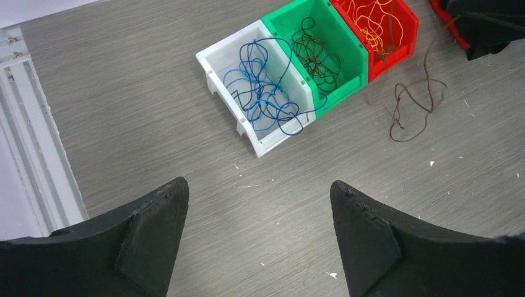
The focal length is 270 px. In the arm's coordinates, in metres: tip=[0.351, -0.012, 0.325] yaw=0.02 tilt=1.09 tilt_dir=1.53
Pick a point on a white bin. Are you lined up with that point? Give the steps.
White bin: at (219, 60)
Going straight down, the gripper lands at: (240, 199)
Offset right in the image ≈ -0.039 m
Offset up in the image ≈ 0.219 m
Image right, in the arm's axes = (cos(yaw), sin(yaw)) = (cos(0.02), sin(0.02)) = (1.000, 0.020)
Image up, in the arm's axes = (-sin(yaw), cos(yaw)) = (-0.020, 1.000)
Move = offset right * image right + offset up * image up = -0.039 * (1.000, 0.020) + 0.219 * (-0.020, 1.000) = (-0.043, 0.218) m
Goal = tip + move = (0.351, -0.012) + (-0.043, 0.218) = (0.308, 0.206) m
Length of the move = sqrt((-0.043)^2 + 0.218^2) = 0.222 m
Lined up (within 0.02 m)? 0.222 >= 0.02, so no
